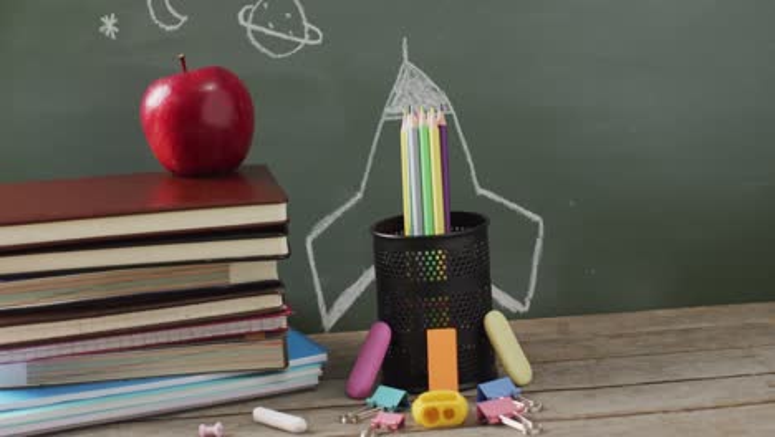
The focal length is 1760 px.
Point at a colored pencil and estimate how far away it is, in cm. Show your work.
Location: (426, 174)
Edges: (421, 108), (429, 234)
Span in the image = sqrt((429 - 421)**2 + (234 - 108)**2) = 126 px
Physical span ~ 8.0 cm
Distance from the camera = focal length * physical span / span in the image = 1760 * 8.0 / 126 = 111.7 cm
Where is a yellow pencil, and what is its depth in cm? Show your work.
Location: (436, 172)
Edges: (433, 110), (439, 232)
Span in the image = sqrt((439 - 433)**2 + (232 - 110)**2) = 122 px
Physical span ~ 7.7 cm
Distance from the camera = focal length * physical span / span in the image = 1760 * 7.7 / 122 = 111.1 cm
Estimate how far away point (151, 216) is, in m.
1.060
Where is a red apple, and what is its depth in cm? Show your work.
Location: (199, 121)
Edges: (143, 100), (250, 141)
Span in the image = sqrt((250 - 143)**2 + (141 - 100)**2) = 115 px
Physical span ~ 7.6 cm
Distance from the camera = focal length * physical span / span in the image = 1760 * 7.6 / 115 = 116.3 cm
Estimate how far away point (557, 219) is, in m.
1.277
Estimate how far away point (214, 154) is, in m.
1.161
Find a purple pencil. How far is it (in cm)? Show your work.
Location: (444, 169)
Edges: (439, 110), (447, 230)
Span in the image = sqrt((447 - 439)**2 + (230 - 110)**2) = 120 px
Physical span ~ 7.6 cm
Distance from the camera = focal length * physical span / span in the image = 1760 * 7.6 / 120 = 111.5 cm
